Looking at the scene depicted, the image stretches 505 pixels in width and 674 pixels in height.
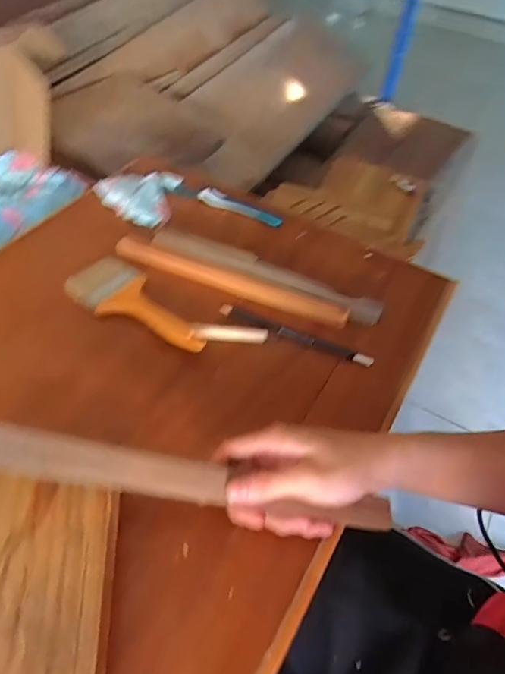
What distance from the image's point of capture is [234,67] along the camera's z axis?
3.966 feet

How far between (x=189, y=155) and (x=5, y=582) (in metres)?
0.919

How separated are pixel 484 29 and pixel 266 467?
221.8 cm

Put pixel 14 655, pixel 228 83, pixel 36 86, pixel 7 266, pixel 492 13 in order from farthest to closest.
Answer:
1. pixel 492 13
2. pixel 228 83
3. pixel 36 86
4. pixel 7 266
5. pixel 14 655

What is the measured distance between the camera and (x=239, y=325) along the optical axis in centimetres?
52.1

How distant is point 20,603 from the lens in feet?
1.038

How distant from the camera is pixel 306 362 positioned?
506mm

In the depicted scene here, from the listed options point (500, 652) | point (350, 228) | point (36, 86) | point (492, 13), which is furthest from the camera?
point (492, 13)

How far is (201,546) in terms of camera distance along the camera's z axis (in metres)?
0.382

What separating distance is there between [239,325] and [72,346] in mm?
176

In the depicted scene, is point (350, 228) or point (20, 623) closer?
point (20, 623)

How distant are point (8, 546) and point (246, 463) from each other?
179mm

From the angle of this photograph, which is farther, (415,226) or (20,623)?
(415,226)

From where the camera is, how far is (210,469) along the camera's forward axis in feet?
1.201

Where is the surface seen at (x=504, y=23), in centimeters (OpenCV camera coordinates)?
(95.4, -118.6, 183.4)

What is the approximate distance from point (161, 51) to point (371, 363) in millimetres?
1120

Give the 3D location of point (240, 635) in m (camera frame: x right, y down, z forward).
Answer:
(-0.009, 0.218, 0.348)

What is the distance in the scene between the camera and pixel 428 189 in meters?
1.085

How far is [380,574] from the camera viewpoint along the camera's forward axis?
0.463m

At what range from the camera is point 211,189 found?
648 mm

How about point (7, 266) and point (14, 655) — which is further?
point (7, 266)

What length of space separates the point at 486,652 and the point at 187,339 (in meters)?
0.396

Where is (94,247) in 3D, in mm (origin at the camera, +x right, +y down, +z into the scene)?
(-187, -105, 566)
